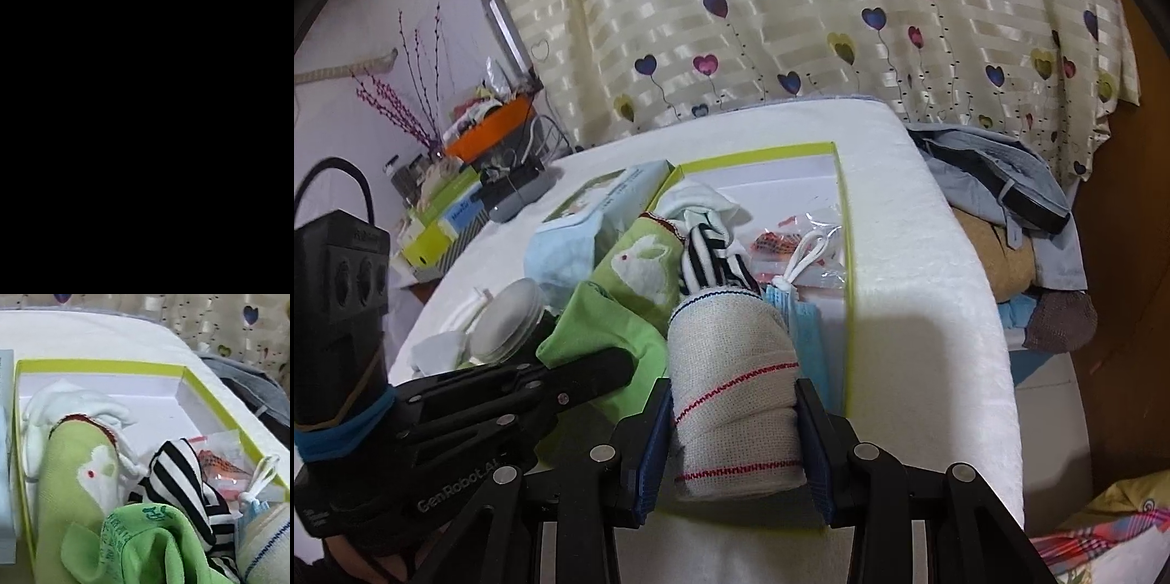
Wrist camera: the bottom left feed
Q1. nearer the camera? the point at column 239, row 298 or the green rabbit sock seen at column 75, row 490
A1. the green rabbit sock seen at column 75, row 490

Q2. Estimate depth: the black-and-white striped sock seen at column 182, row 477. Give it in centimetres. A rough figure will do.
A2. approx. 16 cm

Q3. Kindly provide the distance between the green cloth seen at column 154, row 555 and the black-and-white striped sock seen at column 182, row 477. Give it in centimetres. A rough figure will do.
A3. approx. 7 cm

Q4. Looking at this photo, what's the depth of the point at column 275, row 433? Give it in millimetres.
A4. approx. 606 mm

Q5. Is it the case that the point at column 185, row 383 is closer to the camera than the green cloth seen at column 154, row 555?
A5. no

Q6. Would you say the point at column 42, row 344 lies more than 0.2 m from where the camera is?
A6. yes

